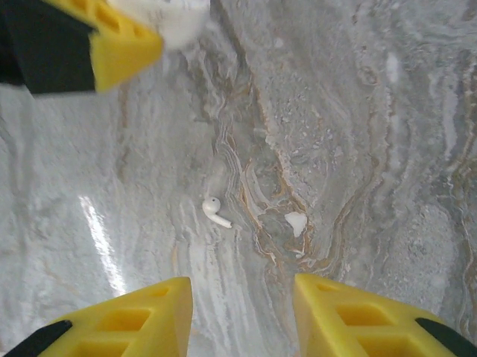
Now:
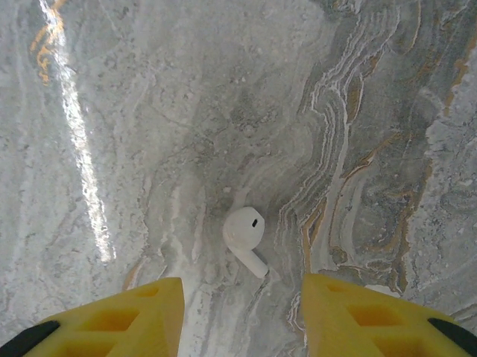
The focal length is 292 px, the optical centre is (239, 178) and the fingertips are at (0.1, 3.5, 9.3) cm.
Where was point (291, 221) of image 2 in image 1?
[232, 198]
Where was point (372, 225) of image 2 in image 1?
[268, 185]
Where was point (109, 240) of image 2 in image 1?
[159, 239]
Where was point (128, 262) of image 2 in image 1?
[170, 247]
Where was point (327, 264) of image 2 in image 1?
[259, 211]
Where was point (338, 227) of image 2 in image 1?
[254, 192]
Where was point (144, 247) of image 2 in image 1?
[175, 236]
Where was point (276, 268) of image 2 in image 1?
[237, 223]
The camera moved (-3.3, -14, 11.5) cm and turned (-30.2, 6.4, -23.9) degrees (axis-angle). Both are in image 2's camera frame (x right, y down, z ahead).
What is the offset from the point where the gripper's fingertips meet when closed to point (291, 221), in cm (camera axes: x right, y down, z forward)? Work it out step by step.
In image 1: (232, 198)
Lens distortion: small
Without the rotation = (232, 198) rotated by (30.2, -6.4, 23.9) degrees = (223, 25)
Disparity in y = 25 - 221 = -196 px
Pixels from centre = 25 - 178 = -153 px
Depth = (focal length * move down - pixels from centre * move ahead) / disparity = (292 * (-14) - (-153) * 11.5) / (-196) = (-4088 - (-1759.5)) / (-196) = -2328.5 / (-196) = 11.9 cm
Right of the camera = (x - centre x) * depth / focal length = (291 - 239) * 11.9 / 292 = 2.1 cm
Down from the camera = (y - centre y) * depth / focal length = (221 - 178) * 11.9 / 292 = 1.8 cm
From the fingertips = (right, down, depth) - fingertips = (2.1, 1.8, 11.9) - (0.1, 3.5, 9.3) = (2.0, -1.7, 2.6) cm
Is that point where the fingertips would close? no
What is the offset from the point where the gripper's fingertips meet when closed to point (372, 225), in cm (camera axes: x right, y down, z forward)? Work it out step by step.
In image 1: (268, 185)
Lens distortion: small
Without the rotation = (268, 185) rotated by (30.2, -6.4, 23.9) degrees = (266, 29)
Disparity in y = 29 - 225 = -196 px
Pixels from centre = 29 - 178 = -149 px
Depth = (focal length * move down - pixels from centre * move ahead) / disparity = (292 * (-14) - (-149) * 11.5) / (-196) = (-4088 - (-1713.5)) / (-196) = -2374.5 / (-196) = 12.1 cm
Right of the camera = (x - centre x) * depth / focal length = (372 - 239) * 12.1 / 292 = 5.5 cm
Down from the camera = (y - centre y) * depth / focal length = (225 - 178) * 12.1 / 292 = 1.9 cm
From the fingertips = (right, down, depth) - fingertips = (5.5, 1.9, 12.1) - (0.1, 3.5, 9.3) = (5.4, -1.6, 2.8) cm
Is that point where the fingertips would close? no
